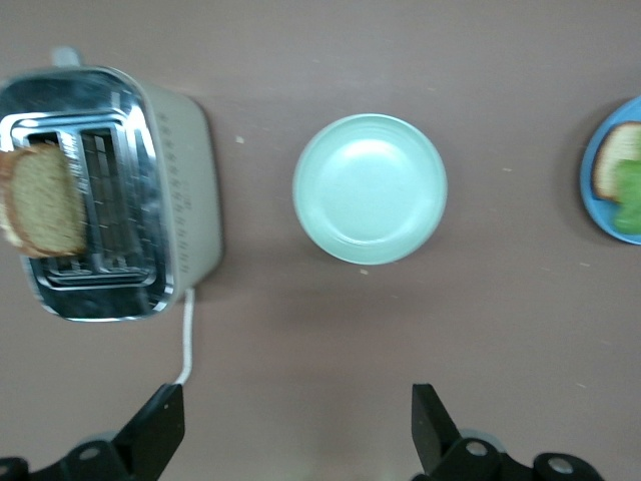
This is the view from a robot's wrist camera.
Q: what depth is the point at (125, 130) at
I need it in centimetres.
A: About 35.8 centimetres.
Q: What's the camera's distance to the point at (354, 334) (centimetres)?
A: 59.1 centimetres, roughly.
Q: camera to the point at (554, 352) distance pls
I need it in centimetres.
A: The depth is 58.4 centimetres.
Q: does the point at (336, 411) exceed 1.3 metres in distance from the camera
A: nope
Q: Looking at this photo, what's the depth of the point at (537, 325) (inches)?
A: 22.7 inches from the camera.
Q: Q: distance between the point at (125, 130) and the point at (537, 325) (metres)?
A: Around 0.593 metres.
